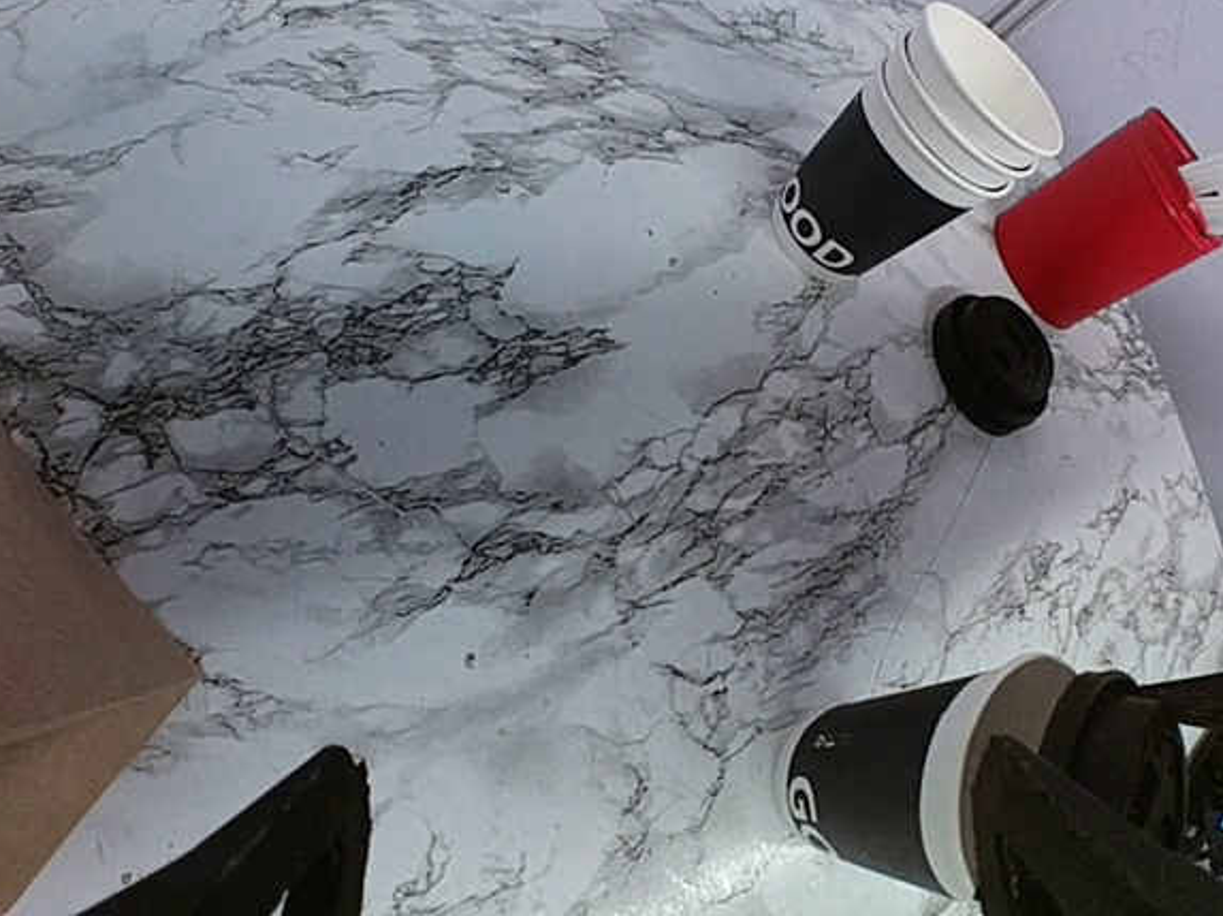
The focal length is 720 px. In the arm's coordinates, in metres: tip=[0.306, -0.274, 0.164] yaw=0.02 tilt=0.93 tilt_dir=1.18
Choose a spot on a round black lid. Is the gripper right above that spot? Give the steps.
Round black lid: pixel (993, 355)
Where the gripper would land: (456, 736)
Offset right in the picture ≈ 0.283 m
Offset up in the picture ≈ 0.194 m
Picture right, in the arm's axes = (cos(yaw), sin(yaw)) = (cos(0.02), sin(0.02)) = (1.000, 0.020)
Picture up, in the arm's axes = (-sin(yaw), cos(yaw)) = (-0.020, 1.000)
Move = offset right × picture right + offset up × picture up = 0.283 × (1.000, 0.020) + 0.194 × (-0.020, 1.000) = (0.279, 0.200) m
Goal = tip + move = (0.306, -0.274) + (0.279, 0.200) = (0.585, -0.074) m
Distance to move = √(0.279² + 0.200²) = 0.343 m
Lined up (within 0.02 m)? 0.343 ≥ 0.02, so no
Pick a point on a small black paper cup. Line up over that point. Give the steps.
Small black paper cup: pixel (874, 776)
Where the gripper would land: (456, 736)
Offset right in the picture ≈ 0.119 m
Offset up in the picture ≈ -0.015 m
Picture right, in the arm's axes = (cos(yaw), sin(yaw)) = (cos(0.02), sin(0.02)) = (1.000, 0.020)
Picture up, in the arm's axes = (-sin(yaw), cos(yaw)) = (-0.020, 1.000)
Move = offset right × picture right + offset up × picture up = 0.119 × (1.000, 0.020) + (-0.015) × (-0.020, 1.000) = (0.119, -0.013) m
Goal = tip + move = (0.306, -0.274) + (0.119, -0.013) = (0.425, -0.287) m
Distance to move = √(0.119² + (-0.013)²) = 0.120 m
Lined up before the move (within 0.02 m)? 0.120 ≥ 0.02, so no
